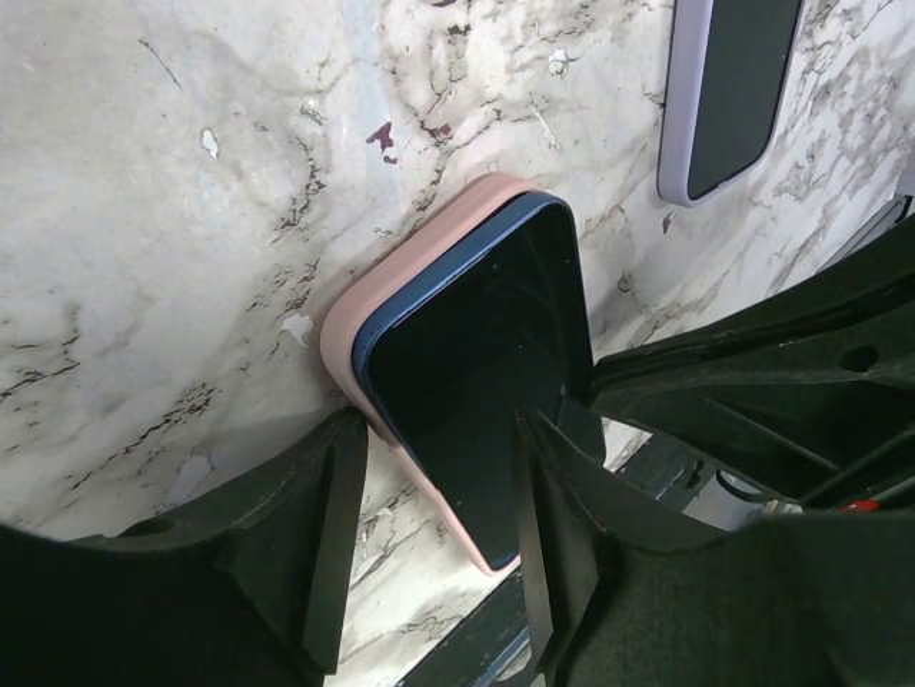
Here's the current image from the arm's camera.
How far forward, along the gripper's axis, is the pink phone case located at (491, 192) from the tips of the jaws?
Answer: 4.0 cm
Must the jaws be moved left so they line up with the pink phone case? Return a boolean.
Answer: False
